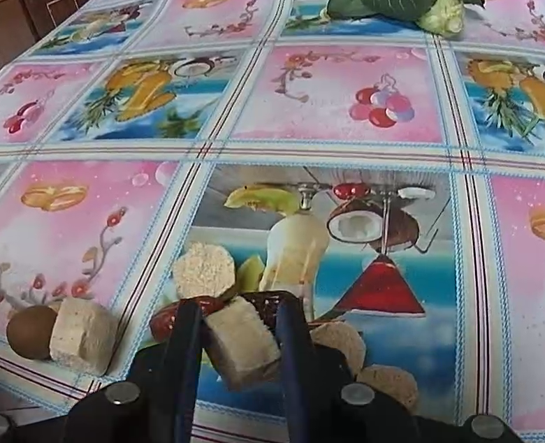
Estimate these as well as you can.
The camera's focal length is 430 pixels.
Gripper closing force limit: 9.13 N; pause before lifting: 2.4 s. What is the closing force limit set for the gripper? The gripper's closing force limit is 9.13 N.
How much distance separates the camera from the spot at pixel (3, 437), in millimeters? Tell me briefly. Approximately 59 millimeters.
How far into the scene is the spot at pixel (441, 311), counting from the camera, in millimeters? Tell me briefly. Depth: 156 millimeters.
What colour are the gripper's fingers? Black
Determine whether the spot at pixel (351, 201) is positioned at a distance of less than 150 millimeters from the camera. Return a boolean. false
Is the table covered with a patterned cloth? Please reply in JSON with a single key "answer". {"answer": "yes"}
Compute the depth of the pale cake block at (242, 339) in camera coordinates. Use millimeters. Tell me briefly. The pale cake block at (242, 339) sits about 113 millimeters away.
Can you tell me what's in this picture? A dark gripper reaches over a table with a colourful fruit-and-drinks tablecloth, where pale chunks, pale round pieces and some dark red and brown items are lying.
